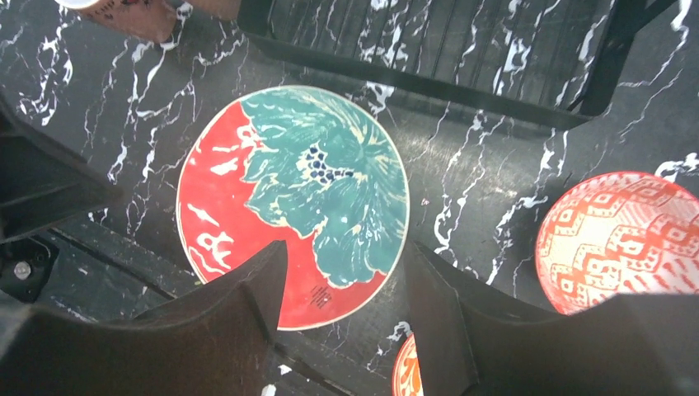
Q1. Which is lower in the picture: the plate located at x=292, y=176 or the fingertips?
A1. the fingertips

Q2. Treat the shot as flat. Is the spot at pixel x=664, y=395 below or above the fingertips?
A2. below

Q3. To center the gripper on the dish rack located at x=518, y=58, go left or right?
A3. right

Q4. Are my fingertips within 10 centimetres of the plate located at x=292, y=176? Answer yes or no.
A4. no

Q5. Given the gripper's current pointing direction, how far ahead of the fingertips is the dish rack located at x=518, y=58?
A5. 21.1 centimetres

